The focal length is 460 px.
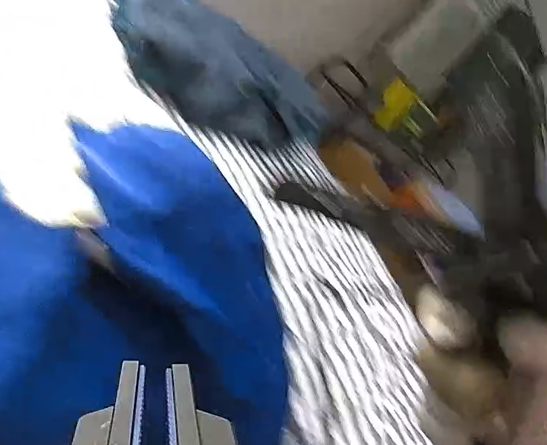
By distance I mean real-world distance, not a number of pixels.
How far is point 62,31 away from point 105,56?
0.192 ft

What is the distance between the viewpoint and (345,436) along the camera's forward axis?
1.112ft

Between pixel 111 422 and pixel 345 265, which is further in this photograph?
pixel 345 265

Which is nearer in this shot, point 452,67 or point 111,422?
point 111,422

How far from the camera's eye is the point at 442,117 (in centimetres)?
266.3

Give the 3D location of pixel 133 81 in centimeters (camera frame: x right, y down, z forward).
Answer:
(-14.4, -15.5, 46.2)

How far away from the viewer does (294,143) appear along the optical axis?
22.65 inches

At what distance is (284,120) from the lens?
563 mm

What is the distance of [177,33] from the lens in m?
0.493

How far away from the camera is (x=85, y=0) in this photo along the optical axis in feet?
1.775

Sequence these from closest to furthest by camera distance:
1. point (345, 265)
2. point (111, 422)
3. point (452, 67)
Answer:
point (111, 422), point (345, 265), point (452, 67)

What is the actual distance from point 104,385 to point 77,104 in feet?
0.930

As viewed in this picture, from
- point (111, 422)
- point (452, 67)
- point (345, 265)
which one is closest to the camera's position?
point (111, 422)

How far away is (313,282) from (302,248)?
4.3cm

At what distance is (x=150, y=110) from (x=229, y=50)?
0.169m

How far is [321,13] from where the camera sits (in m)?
2.017

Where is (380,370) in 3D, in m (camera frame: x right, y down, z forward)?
(0.116, 0.147, 0.448)

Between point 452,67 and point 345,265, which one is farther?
point 452,67

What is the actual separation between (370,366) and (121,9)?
48.7cm

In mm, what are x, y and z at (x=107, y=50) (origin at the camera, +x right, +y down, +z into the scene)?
(-180, -203, 478)

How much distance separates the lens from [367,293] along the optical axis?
21.49 inches

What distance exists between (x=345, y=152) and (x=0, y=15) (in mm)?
1943

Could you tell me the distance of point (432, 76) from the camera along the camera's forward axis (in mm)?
2346
